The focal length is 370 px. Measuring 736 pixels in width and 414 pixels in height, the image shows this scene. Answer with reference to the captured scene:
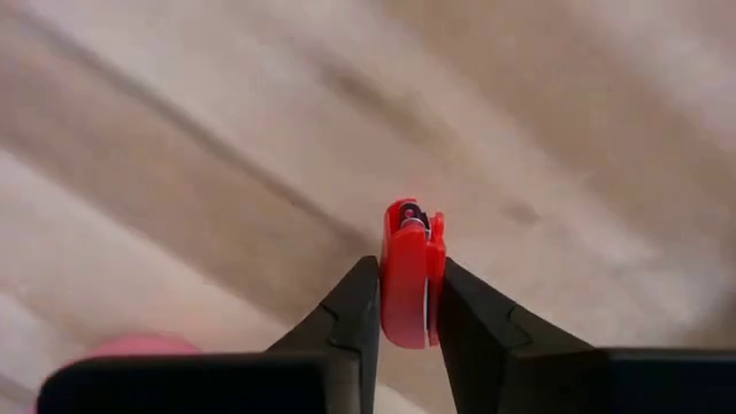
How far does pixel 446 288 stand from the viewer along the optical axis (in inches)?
3.43

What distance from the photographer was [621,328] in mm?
134

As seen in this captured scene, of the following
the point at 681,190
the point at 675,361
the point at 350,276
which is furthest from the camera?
the point at 681,190

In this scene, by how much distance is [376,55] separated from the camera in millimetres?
105

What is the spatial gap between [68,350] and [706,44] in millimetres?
236

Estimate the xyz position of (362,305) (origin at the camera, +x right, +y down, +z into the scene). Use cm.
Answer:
(-0.3, 1.9, 7.4)

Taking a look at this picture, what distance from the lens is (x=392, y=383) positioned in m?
0.144

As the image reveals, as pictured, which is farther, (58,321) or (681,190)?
(58,321)

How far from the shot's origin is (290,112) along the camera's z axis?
4.35 inches

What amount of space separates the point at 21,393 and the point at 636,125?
24.7cm

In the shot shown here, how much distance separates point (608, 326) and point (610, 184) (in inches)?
2.13

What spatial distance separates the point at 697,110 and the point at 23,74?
19.7cm

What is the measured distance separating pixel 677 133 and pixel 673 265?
0.148ft

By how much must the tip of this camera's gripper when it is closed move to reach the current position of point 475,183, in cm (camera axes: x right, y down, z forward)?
(2.0, -2.6, 0.8)

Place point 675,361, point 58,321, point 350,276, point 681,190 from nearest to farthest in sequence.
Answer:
point 675,361 < point 350,276 < point 681,190 < point 58,321

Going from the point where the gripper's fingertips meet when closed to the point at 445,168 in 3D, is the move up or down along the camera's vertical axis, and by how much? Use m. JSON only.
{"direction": "up", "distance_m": 0.031}

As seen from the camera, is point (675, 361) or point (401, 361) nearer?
point (675, 361)

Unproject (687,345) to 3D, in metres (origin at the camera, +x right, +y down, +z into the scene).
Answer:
(0.113, 0.050, 0.134)

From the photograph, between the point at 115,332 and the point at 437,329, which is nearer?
the point at 437,329

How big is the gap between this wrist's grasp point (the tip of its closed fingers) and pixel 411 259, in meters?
0.017

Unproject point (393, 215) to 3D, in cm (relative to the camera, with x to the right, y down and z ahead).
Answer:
(0.4, 0.2, 9.8)

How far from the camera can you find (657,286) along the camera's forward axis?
0.128 m

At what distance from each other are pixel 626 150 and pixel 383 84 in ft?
0.248

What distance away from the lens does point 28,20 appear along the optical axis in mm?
104

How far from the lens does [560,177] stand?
11.5cm

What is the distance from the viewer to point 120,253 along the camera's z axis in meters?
0.128

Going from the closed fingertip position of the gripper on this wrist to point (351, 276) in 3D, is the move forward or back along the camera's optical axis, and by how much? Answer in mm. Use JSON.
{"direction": "back", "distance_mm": 18}
